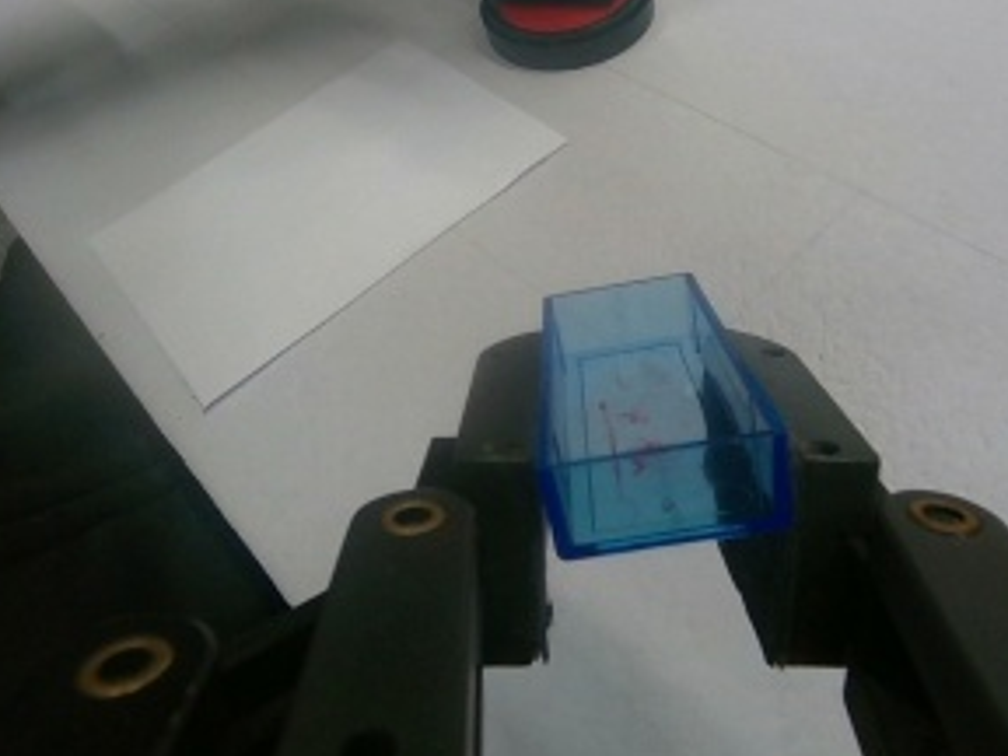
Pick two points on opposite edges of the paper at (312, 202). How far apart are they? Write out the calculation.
True size ≈ 14.6 cm
Edges: (147, 324), (475, 84)
Size in pixels = sqrt((475 - 147)^2 + (324 - 84)^2) = 406 px
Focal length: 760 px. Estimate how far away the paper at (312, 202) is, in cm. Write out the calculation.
Depth = focal length * true size / size in pixels = 760 * 14.6 / 406 = 27.3 cm
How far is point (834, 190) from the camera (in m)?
0.238
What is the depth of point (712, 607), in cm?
17.5
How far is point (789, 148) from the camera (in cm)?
25.1
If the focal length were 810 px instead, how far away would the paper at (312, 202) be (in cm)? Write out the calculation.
Depth = focal length * true size / size in pixels = 810 * 14.6 / 406 = 29.1 cm
